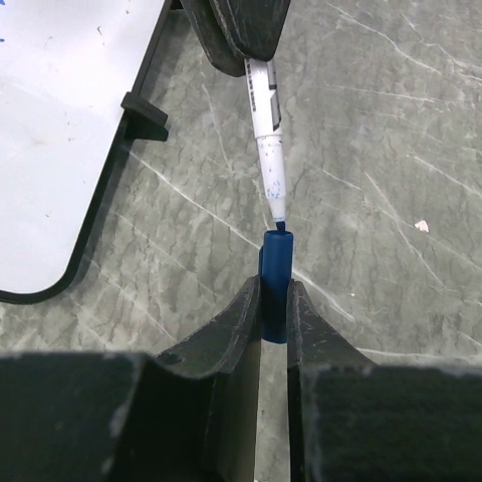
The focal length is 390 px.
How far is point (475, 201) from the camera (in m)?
0.272
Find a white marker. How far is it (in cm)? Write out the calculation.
Pixel: (260, 72)
Opposite edges: (258, 60), (280, 221)
Size in pixels = √((280 − 258)² + (221 − 60)²) = 162 px
True size ≈ 5.3 cm
Distance = focal length × true size ÷ size in pixels = 390 × 5.3 ÷ 162 = 12.8 cm
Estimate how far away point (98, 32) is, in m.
0.279
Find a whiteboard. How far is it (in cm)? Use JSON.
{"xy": [57, 62], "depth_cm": 25.7}
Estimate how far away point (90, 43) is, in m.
0.273
